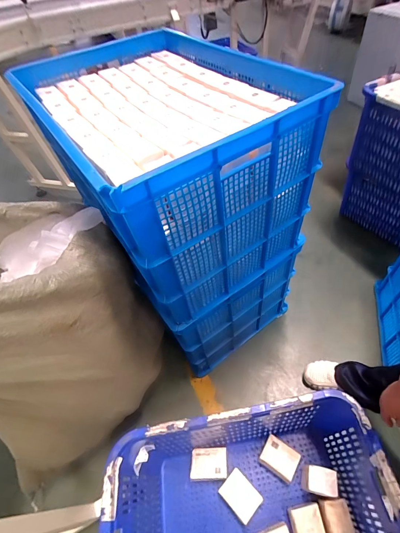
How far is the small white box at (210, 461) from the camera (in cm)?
96.2
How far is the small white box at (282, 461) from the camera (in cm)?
96.1
